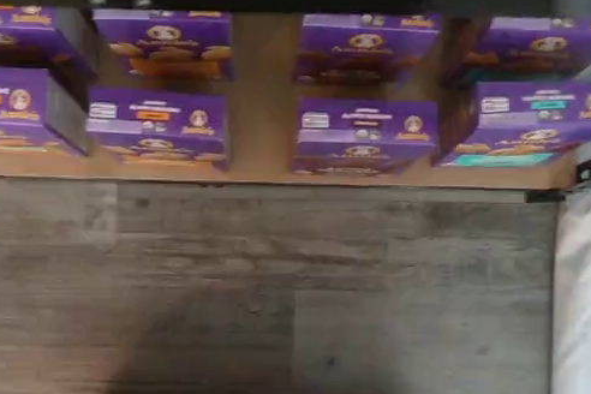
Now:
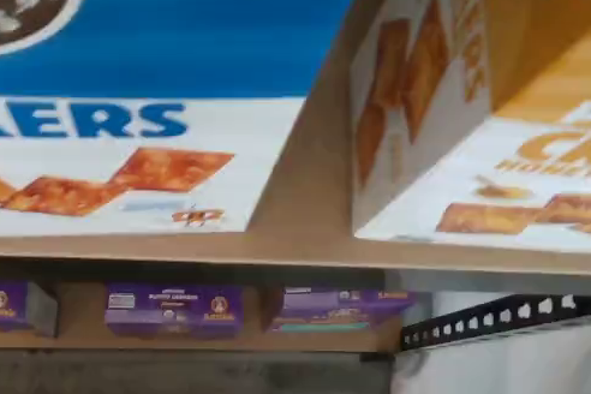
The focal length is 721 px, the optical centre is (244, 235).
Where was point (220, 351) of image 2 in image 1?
[381, 190]
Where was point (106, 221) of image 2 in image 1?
out of view
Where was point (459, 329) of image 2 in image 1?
out of view
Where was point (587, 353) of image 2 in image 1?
out of view
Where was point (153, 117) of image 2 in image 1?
out of view
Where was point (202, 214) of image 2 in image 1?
out of view
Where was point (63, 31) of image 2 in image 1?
out of view
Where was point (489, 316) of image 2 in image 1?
out of view
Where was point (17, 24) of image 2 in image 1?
out of view
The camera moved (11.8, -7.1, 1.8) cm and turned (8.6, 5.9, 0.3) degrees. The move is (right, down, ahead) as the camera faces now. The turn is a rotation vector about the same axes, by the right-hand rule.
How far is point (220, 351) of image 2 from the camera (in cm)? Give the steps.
Same point in image 1: (381, 190)
Lens distortion: small
Without the rotation = (381, 190) rotated by (-8.6, -5.9, -0.3) degrees = (305, 298)
Parallax in x = 305 - 220 = 85 px
Pixels from centre = 305 - 244 = 61 px
Depth = (focal length * move right - pixels from centre * move ahead) / parallax = (721 * 11.8 - 61 * 1.8) / 85 = (8507.8 - 109.8) / 85 = 8398 / 85 = 98.8 cm
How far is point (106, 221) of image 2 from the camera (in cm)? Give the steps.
Same point in image 1: out of view, so can't triangulate
Estimated depth ~ 25.2 cm
